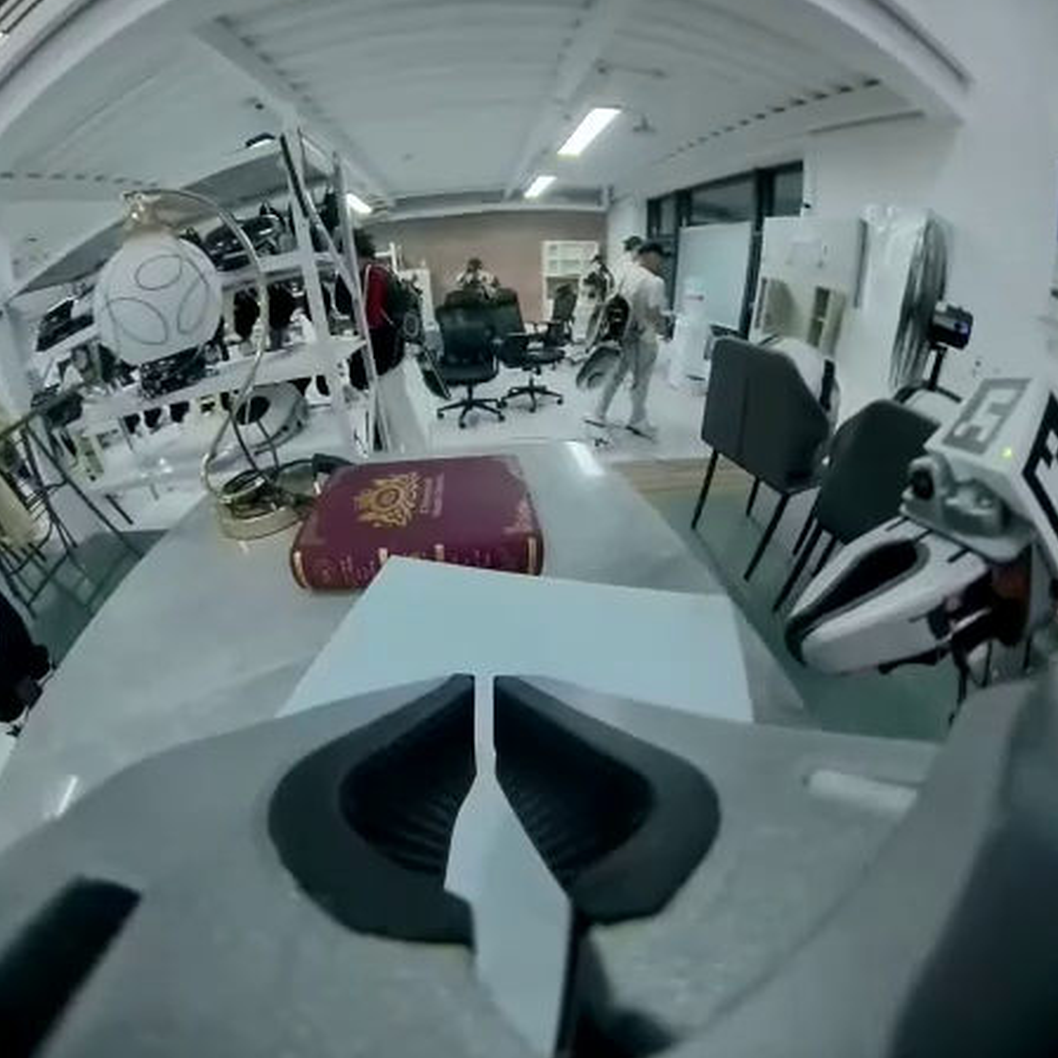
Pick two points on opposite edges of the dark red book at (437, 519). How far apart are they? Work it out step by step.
Physical size ≈ 22.3 cm
Edges: (298, 532), (536, 511)
Size in the image = √((536 - 298)² + (532 - 511)²) = 239 px
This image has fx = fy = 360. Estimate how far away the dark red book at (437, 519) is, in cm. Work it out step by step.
Depth = focal length × physical size / size in the image = 360 × 22.3 / 239 = 33.6 cm
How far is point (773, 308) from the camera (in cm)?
197.6
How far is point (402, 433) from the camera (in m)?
2.190
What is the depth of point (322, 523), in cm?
32.3
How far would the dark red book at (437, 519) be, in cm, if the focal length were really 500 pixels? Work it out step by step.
Depth = focal length × physical size / size in the image = 500 × 22.3 / 239 = 46.7 cm
